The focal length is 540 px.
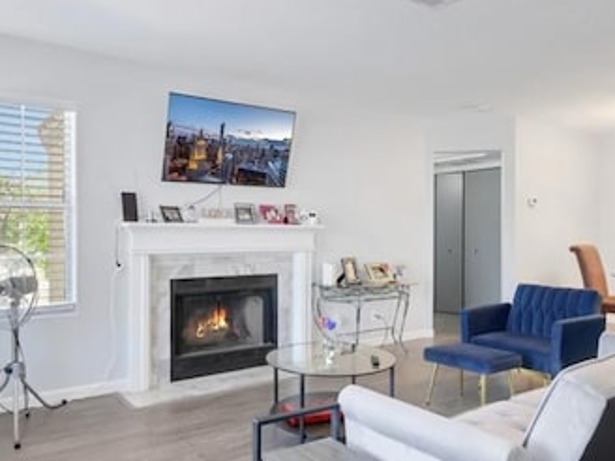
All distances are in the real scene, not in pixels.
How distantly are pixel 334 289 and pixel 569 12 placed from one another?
2950 mm

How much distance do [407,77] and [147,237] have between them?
249 centimetres

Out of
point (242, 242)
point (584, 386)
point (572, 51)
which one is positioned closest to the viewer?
point (584, 386)

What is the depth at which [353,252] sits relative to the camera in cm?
549

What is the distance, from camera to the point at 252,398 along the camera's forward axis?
12.9 ft

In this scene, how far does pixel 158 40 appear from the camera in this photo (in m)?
3.59

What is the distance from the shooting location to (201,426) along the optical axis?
133 inches

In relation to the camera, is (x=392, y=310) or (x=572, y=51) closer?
(x=572, y=51)

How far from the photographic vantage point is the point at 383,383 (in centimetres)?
431

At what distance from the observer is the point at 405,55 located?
13.0 feet

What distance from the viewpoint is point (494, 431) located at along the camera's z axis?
1.94 meters

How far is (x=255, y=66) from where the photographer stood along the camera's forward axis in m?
4.19

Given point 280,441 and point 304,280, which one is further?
point 304,280

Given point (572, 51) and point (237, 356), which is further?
point (237, 356)

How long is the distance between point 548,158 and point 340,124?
2.83m

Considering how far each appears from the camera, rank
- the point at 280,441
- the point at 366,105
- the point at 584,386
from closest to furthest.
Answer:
the point at 584,386
the point at 280,441
the point at 366,105

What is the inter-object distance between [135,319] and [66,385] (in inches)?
25.3

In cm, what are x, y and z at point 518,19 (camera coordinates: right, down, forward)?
(127, -128, 328)

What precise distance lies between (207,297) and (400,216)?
2390 mm

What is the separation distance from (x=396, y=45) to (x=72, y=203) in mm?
2542

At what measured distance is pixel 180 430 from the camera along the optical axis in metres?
3.31

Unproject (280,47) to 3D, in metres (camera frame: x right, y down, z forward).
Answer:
(-0.19, -1.28, 3.76)

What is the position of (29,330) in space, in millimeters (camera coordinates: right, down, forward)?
(-1898, 683, 3629)
